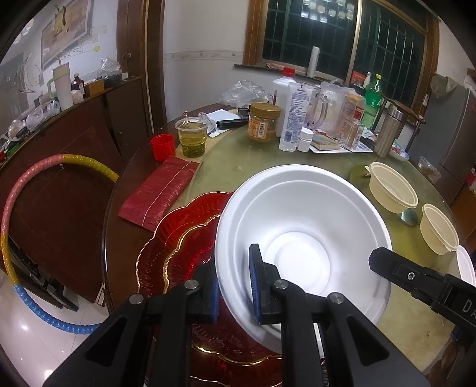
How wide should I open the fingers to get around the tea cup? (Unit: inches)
2.4

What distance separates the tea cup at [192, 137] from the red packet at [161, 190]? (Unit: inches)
5.5

